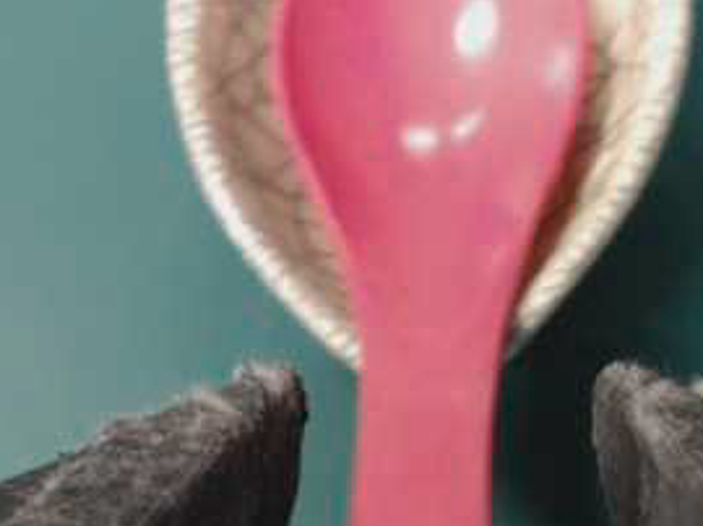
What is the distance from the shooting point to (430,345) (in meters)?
0.168

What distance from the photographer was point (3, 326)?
213 mm

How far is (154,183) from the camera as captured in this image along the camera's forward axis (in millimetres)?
223

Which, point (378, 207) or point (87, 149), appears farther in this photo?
point (87, 149)

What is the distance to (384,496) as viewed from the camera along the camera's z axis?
0.539 feet

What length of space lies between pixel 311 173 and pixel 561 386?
39mm

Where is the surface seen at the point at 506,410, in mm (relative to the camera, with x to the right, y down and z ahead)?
(18, 17, 200)

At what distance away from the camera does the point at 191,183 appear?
0.731 ft

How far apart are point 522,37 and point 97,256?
0.198 ft

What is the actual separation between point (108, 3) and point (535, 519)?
0.320ft

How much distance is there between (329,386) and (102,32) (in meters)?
0.065

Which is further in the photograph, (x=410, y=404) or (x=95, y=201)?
(x=95, y=201)

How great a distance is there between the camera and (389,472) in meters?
0.166

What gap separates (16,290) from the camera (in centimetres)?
21.6

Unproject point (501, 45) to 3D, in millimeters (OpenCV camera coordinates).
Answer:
(18, -26, 203)

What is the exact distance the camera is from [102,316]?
0.698 feet

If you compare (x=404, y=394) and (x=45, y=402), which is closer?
(x=404, y=394)

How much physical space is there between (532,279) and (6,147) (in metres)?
0.083

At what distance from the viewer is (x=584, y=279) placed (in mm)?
210

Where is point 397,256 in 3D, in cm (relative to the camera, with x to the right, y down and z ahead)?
(0.5, -0.1, 18.1)
